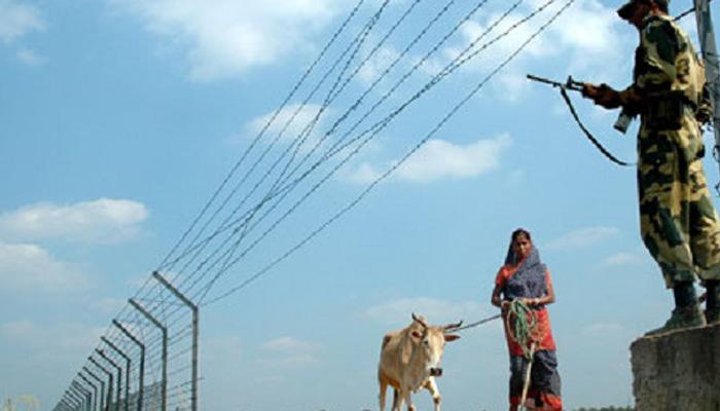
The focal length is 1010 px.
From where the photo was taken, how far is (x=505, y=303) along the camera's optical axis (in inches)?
328

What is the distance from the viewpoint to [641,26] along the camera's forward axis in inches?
192

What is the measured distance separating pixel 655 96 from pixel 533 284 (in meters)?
3.92

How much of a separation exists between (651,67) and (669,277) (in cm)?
99

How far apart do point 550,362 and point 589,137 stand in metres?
3.46

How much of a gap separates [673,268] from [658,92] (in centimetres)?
83

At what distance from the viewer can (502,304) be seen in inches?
331

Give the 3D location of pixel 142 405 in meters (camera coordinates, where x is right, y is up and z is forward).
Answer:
(-4.11, -3.78, 19.02)

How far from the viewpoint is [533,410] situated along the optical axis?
323 inches

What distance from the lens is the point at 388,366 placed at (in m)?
12.6

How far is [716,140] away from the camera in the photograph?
470 cm

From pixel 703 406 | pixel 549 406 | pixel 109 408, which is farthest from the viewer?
pixel 109 408

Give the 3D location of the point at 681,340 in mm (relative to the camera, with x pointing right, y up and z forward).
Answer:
(1397, -588, 4375)

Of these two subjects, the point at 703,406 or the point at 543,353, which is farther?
the point at 543,353

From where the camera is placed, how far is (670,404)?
4.40m

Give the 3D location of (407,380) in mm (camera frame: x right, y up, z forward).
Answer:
(566, -2075, 11914)

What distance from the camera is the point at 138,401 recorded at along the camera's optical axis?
19.3 meters

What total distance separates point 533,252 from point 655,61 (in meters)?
4.06

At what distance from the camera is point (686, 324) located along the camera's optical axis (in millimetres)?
4555

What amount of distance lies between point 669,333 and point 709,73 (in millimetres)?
1250

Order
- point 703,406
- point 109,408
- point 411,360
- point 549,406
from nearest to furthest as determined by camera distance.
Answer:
1. point 703,406
2. point 549,406
3. point 411,360
4. point 109,408

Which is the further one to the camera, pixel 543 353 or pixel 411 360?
pixel 411 360

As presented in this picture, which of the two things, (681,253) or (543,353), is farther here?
(543,353)
